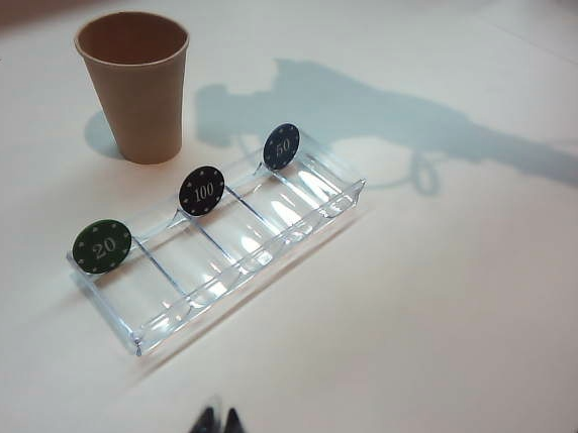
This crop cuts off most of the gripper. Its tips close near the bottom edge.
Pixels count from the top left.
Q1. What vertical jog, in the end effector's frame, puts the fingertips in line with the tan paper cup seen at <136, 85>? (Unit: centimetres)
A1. up: 2.3

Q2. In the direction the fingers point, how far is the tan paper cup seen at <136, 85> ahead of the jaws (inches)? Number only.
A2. 10.0

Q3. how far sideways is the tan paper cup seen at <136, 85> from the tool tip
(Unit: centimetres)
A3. left: 7.8

